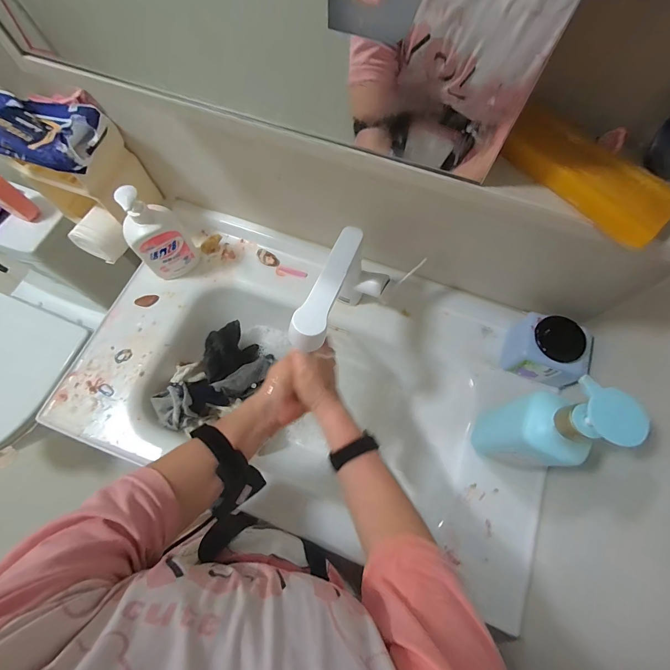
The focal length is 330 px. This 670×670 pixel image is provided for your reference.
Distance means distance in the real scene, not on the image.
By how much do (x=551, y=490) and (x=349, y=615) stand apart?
40.6 centimetres

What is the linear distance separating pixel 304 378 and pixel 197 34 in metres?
0.584

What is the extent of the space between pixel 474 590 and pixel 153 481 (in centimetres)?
46.3

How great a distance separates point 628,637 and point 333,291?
20.14 inches

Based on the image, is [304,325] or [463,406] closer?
[304,325]

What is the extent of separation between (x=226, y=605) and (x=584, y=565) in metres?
0.454

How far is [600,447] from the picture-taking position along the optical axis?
445 millimetres

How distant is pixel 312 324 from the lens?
1.287 ft

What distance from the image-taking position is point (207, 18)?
53.7 cm

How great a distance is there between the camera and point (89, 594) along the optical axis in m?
0.247

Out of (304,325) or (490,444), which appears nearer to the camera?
(304,325)

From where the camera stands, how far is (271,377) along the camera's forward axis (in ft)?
1.484

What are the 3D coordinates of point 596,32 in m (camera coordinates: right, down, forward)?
(0.223, -0.258, 0.285)

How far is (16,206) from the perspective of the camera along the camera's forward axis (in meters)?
0.785

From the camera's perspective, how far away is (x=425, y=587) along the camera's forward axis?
1.001ft

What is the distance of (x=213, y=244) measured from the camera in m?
0.683

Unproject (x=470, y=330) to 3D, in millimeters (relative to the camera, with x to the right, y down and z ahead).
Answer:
(255, -9, 627)

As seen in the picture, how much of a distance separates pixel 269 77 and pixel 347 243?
464 mm

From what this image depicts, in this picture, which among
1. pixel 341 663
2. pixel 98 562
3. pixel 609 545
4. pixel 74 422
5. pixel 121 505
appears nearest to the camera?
pixel 341 663

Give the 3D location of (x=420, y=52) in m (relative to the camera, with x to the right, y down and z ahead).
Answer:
(0.142, -0.469, 0.554)

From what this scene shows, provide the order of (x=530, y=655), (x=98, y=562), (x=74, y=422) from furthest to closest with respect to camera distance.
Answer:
(x=74, y=422)
(x=530, y=655)
(x=98, y=562)

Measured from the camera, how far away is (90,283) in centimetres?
92.8

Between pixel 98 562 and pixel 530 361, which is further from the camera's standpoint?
pixel 530 361
